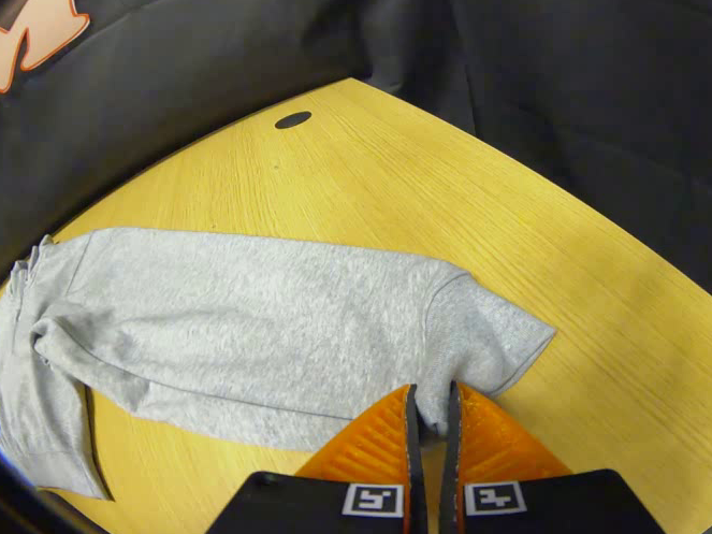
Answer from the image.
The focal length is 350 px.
Prompt: Depth to the spot at pixel (401, 129), please. No need to be exact.
Response: 38 centimeters.

Prompt: At what distance from the camera does the spot at pixel (393, 98) appear? No need to be exact.
Response: 46 centimeters.

Prompt: The spot at pixel (401, 129) to the spot at pixel (393, 98), how far? No need to be exact.
Response: 13 centimeters.

Prompt: Please report the distance between the lens and the spot at pixel (551, 349). No need to be exact.
Response: 16 centimeters.

Prompt: Of the spot at pixel (439, 384) and the spot at pixel (638, 164), which has the smaller depth?
Response: The spot at pixel (439, 384).

